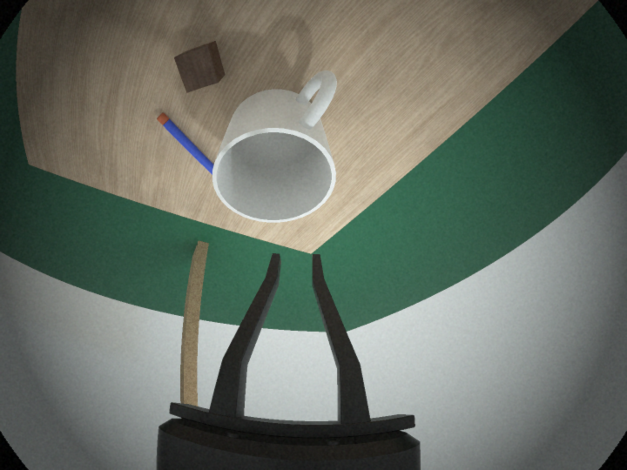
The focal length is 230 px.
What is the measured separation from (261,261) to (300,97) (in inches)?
85.45

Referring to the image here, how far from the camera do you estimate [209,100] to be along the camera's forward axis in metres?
0.16

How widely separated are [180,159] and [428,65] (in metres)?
0.26

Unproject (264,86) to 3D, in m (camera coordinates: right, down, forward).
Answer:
(-0.041, -0.125, 0.162)

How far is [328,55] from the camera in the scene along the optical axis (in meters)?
0.14

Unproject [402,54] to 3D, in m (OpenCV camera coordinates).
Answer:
(0.076, -0.154, 0.143)

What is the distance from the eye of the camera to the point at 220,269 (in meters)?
2.29

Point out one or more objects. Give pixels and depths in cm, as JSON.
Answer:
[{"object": "pen", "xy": [185, 142], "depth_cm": 18.4}, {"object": "mug", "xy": [278, 159], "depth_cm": 22.4}, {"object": "block", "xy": [200, 66], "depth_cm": 11.8}]

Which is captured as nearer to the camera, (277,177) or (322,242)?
(277,177)

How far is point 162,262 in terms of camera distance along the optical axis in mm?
2076

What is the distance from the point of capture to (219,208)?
276 millimetres

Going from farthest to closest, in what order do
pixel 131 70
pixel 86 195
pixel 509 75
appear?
pixel 86 195, pixel 509 75, pixel 131 70

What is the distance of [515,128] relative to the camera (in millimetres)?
1109

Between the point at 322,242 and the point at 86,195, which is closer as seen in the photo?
the point at 322,242

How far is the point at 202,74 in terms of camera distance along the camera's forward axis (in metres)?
0.12

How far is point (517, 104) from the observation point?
3.094ft

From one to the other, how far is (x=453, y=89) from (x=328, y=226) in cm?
24.3

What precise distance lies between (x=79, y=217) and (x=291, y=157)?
2.41 m
